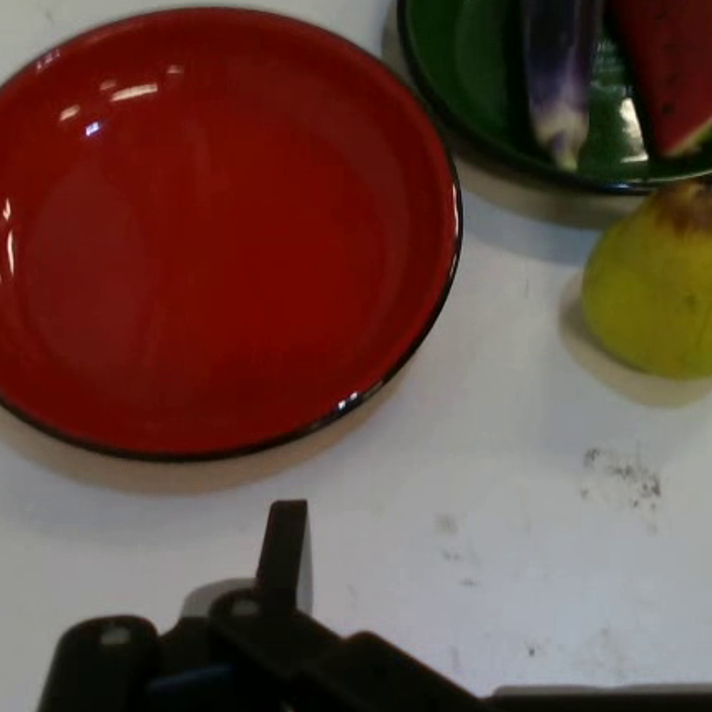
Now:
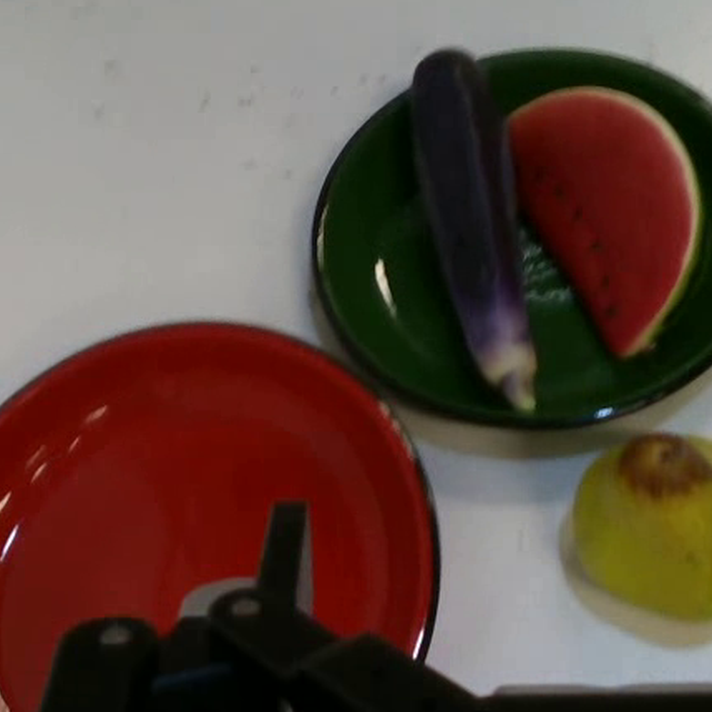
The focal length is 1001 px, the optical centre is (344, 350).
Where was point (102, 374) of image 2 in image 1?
[174, 38]
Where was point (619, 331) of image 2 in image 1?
[670, 128]
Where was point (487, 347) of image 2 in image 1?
[546, 104]
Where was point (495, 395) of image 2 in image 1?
[541, 152]
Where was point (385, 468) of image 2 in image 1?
[424, 186]
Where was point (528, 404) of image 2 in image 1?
[571, 164]
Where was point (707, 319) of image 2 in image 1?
out of view
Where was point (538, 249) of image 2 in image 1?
[612, 46]
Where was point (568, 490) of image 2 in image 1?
[582, 255]
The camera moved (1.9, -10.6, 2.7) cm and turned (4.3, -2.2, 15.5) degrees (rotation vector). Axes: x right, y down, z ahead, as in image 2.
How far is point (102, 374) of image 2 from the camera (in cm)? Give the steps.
Match in image 1: (174, 38)
Lens distortion: small
Corrected for the turn = (174, 38) rotated by (-4.3, 2.2, -15.5) degrees = (150, 169)
Parallax in y = 169 - 374 = -205 px
Pixels from centre = 169 - 350 = -181 px
Depth = (focal length * move down - pixels from centre * move ahead) / parallax = (1001 * (-10.6) - (-181) * 2.7) / (-205) = (-10610.6 - (-488.7)) / (-205) = -10121.9 / (-205) = 49.4 cm
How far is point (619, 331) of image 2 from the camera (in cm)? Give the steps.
Match in image 1: (670, 128)
Lens distortion: small
Corrected for the turn = (670, 128) rotated by (-4.3, 2.2, -15.5) degrees = (645, 119)
Parallax in y = 119 - 331 = -212 px
Pixels from centre = 119 - 350 = -231 px
Depth = (focal length * move down - pixels from centre * move ahead) / parallax = (1001 * (-10.6) - (-231) * 2.7) / (-212) = (-10610.6 - (-623.7)) / (-212) = -9986.9 / (-212) = 47.1 cm
